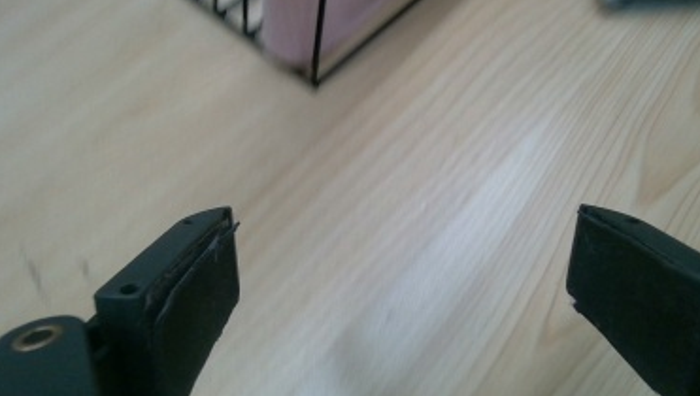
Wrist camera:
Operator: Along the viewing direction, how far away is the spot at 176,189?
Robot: 20.8cm
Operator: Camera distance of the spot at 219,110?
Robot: 22.7cm
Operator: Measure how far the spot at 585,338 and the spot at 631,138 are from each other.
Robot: 9.2cm
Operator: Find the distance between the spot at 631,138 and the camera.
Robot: 17.7cm
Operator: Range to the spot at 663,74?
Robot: 19.0cm
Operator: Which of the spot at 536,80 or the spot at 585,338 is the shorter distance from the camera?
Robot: the spot at 585,338
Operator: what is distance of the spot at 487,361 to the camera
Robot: 14.7cm
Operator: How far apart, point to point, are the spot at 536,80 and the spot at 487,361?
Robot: 13.6cm
